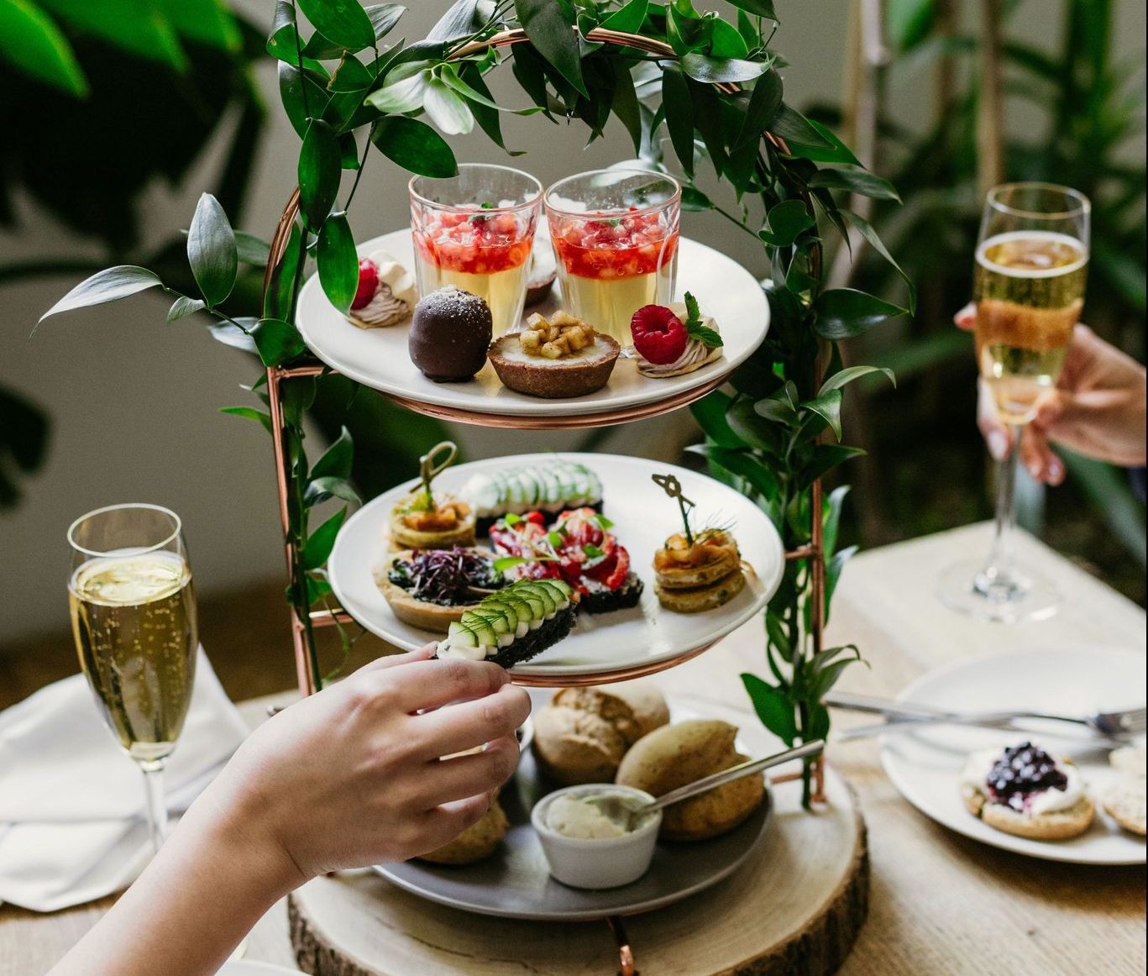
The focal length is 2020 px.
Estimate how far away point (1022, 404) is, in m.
1.33
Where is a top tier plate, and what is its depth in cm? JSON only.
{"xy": [520, 409], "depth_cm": 92.4}
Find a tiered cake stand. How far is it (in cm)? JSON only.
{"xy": [692, 931], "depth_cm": 105.2}
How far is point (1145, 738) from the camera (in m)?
1.19
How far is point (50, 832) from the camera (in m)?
1.15
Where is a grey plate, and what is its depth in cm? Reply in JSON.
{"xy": [562, 903], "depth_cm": 104.1}
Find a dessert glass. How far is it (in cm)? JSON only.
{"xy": [615, 244], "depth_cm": 97.5}
